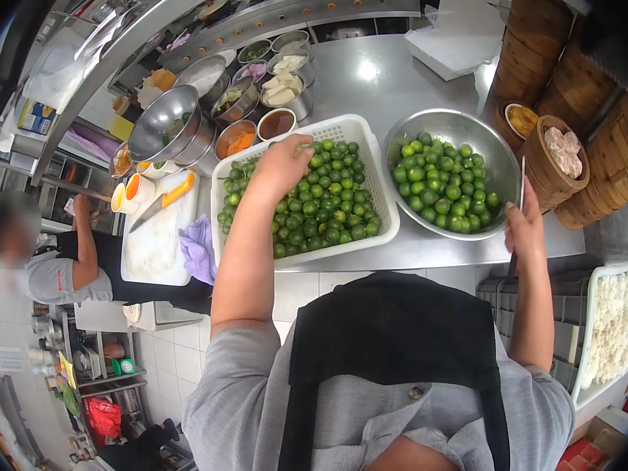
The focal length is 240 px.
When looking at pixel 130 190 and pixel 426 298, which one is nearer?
pixel 426 298

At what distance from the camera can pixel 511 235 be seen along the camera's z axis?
276 mm

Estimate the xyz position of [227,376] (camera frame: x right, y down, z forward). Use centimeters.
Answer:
(-8.2, 13.4, 19.1)

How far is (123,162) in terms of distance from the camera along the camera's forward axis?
2.204 feet

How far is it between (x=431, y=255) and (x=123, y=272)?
0.964 metres

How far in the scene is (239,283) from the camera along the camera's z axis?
1.021 feet

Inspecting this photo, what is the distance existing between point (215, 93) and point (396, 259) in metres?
0.625

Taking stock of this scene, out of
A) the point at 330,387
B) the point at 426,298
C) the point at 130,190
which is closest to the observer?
the point at 330,387

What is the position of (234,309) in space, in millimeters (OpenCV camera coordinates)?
(-112, 105, 318)

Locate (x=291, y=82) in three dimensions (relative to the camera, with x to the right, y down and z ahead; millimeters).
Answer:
(-54, -383, 518)

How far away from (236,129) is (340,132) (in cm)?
27.6

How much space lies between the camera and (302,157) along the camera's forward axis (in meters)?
0.345

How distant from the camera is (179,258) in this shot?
592 millimetres

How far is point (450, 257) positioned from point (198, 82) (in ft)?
2.595

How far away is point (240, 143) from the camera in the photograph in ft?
1.888

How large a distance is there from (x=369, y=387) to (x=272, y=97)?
1.981 ft

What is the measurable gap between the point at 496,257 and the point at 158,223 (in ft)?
2.971

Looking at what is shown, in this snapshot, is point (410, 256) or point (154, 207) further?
point (154, 207)

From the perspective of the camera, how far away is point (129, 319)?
1161 millimetres

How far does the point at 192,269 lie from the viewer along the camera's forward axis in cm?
57.2

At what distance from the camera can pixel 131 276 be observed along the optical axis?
0.641 metres

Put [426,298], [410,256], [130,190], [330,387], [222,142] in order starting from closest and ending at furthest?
1. [330,387]
2. [426,298]
3. [410,256]
4. [222,142]
5. [130,190]
